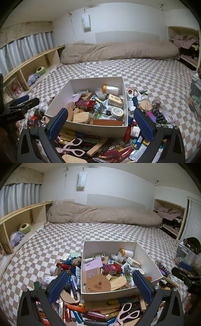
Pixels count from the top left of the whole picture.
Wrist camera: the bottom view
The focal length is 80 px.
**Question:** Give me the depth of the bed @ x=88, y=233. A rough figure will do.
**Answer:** The bed @ x=88, y=233 has a depth from the camera of 70 cm.

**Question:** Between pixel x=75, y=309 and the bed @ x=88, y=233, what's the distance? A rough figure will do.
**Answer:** The vector from pixel x=75, y=309 to the bed @ x=88, y=233 has a length of 61 cm.

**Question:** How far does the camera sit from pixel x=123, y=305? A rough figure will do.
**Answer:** The camera is separated from pixel x=123, y=305 by 22 cm.

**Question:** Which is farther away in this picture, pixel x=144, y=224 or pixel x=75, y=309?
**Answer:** Between pixel x=144, y=224 and pixel x=75, y=309, the one lying at greater depth is pixel x=144, y=224.

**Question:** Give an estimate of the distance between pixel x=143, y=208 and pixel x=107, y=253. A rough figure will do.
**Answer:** The segment joining pixel x=143, y=208 and pixel x=107, y=253 has a length of 144 cm.

